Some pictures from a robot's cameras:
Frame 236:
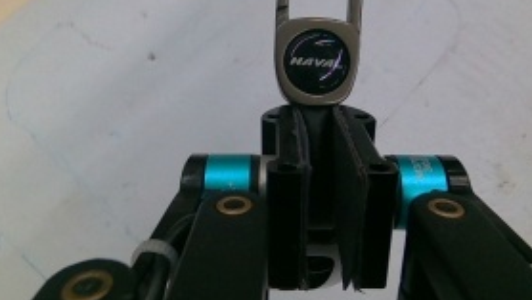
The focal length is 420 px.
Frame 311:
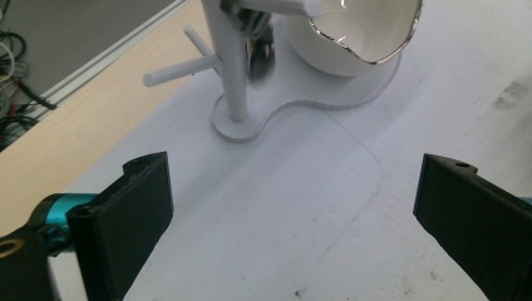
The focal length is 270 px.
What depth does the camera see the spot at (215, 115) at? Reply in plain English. The depth is 29.3cm.
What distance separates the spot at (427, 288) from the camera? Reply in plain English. It's roughly 28.2cm from the lens.
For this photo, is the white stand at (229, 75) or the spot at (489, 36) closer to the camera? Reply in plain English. the white stand at (229, 75)
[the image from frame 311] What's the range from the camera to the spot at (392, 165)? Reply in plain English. Somewhere near 31.4cm.
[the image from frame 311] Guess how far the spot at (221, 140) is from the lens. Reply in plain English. 30.1cm.
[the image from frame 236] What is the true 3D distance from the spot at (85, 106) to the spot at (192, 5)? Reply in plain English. I get 10.3cm.
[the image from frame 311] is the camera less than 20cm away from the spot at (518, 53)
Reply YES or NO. NO
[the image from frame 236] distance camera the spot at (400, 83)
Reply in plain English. Maybe 29.7cm.
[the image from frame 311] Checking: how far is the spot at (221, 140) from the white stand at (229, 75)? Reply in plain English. Roughly 10.7cm in a straight line.
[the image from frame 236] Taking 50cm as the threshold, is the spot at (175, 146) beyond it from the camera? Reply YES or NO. NO
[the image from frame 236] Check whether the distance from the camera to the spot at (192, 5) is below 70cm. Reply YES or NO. YES
